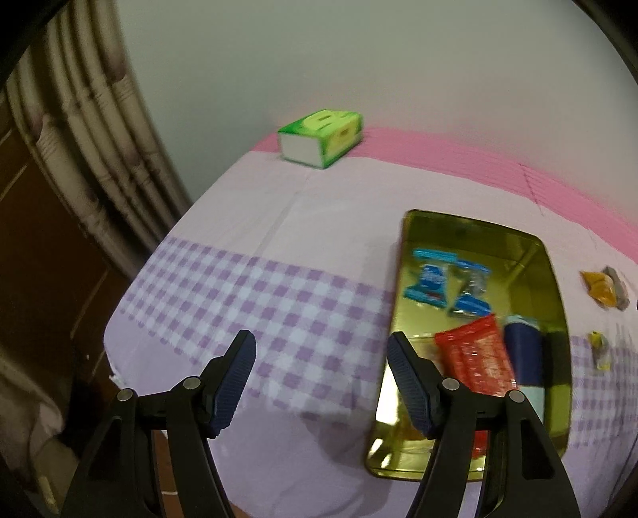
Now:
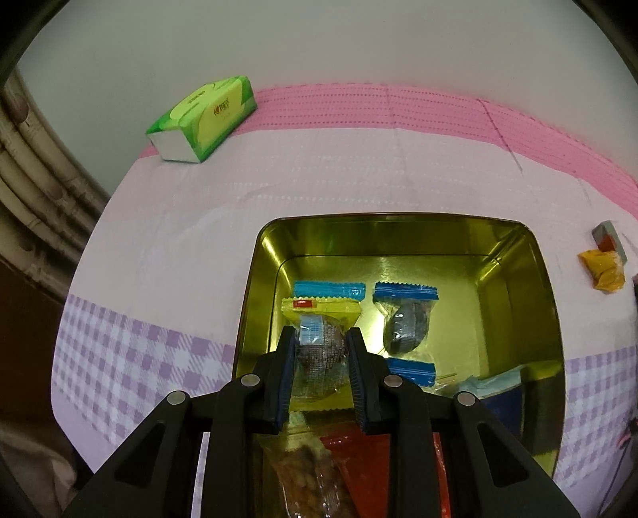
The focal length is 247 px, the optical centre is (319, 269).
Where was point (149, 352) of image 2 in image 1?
[285, 284]
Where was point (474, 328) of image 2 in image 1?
[509, 298]
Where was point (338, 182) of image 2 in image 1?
[430, 205]
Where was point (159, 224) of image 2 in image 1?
[292, 201]
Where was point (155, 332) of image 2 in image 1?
[294, 270]
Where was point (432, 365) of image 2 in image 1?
[489, 305]
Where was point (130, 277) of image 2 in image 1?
[262, 232]
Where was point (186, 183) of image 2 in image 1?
[314, 180]
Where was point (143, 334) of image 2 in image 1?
[279, 271]
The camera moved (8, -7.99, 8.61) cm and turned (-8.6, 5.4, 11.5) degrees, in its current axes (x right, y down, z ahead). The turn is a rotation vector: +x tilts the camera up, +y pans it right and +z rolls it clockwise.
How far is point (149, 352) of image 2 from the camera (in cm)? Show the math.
In image 1: (285, 284)
Lens distortion: too large to triangulate
Estimated depth ≈ 15.6 cm
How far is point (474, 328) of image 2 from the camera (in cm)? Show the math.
In image 1: (509, 298)
Lens distortion: too large to triangulate
Estimated depth ≈ 13.8 cm
